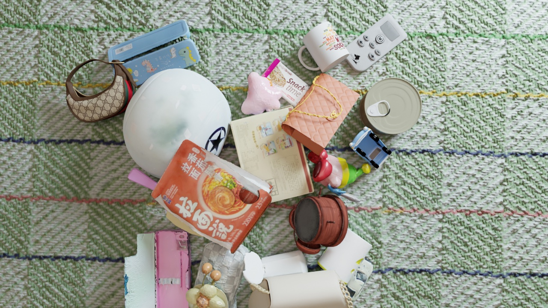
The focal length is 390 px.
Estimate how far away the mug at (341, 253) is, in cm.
90.0
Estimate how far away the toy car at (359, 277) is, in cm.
92.3
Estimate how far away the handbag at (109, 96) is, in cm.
92.0
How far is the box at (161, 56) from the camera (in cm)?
94.2
